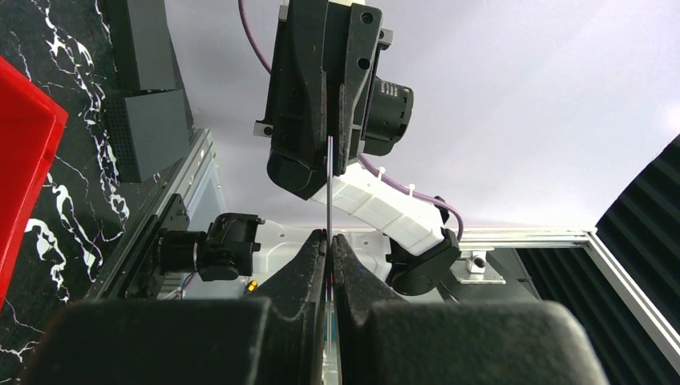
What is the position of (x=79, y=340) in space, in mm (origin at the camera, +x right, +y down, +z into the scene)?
(-23, 13, 31)

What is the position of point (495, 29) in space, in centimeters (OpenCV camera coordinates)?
(26.2, -27.0, 55.7)

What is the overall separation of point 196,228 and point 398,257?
390 millimetres

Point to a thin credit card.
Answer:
(329, 192)

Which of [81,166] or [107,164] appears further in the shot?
[107,164]

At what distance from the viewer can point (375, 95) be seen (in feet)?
1.043

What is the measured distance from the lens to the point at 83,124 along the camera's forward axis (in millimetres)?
355

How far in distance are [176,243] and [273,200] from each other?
0.354 meters

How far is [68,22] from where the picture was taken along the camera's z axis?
335 mm

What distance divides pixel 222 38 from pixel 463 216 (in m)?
0.656

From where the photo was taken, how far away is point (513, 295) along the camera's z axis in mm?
890

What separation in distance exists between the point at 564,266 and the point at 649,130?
2374mm

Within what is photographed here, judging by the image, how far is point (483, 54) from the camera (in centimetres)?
58.5

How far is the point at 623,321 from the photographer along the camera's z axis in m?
2.184

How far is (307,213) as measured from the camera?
2.797 ft

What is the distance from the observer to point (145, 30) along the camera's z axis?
1.407 ft

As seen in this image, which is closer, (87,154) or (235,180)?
(87,154)

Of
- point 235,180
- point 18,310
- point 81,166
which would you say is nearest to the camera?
point 18,310
